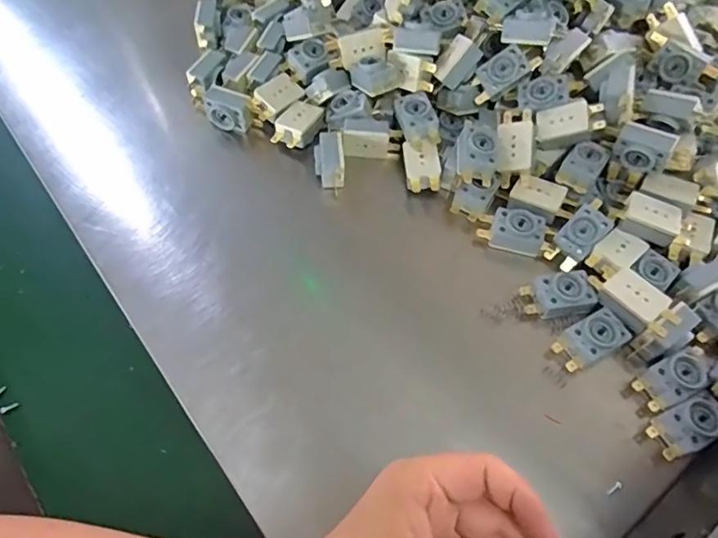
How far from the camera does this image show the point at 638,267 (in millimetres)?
377

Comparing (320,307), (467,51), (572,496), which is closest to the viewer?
(572,496)

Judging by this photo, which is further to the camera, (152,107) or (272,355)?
(152,107)

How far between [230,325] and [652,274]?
300 mm

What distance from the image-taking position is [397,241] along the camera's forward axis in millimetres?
408

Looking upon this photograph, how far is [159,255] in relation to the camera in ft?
1.28

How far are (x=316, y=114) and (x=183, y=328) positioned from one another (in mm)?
206

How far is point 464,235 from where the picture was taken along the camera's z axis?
42.0 cm

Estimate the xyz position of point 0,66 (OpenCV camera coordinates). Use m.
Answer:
(-0.337, -0.190, 0.496)

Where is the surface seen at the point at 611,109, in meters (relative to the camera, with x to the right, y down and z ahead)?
(0.187, -0.119, 0.391)

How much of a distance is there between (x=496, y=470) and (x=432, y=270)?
0.18m

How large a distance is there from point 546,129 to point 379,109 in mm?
134

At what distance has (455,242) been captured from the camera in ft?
1.36

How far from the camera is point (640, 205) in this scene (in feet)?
1.26

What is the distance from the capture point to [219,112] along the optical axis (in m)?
0.45

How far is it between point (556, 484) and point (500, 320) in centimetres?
11.1

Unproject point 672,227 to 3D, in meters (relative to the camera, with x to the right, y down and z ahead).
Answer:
(0.223, -0.029, 0.375)

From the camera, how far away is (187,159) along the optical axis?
1.468 ft

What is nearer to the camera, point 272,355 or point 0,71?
point 272,355

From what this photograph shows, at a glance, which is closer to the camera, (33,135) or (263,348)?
(263,348)

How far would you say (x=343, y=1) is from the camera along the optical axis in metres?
0.52

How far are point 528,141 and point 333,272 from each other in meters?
0.18

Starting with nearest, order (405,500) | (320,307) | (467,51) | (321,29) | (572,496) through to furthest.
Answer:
(405,500) < (572,496) < (320,307) < (467,51) < (321,29)
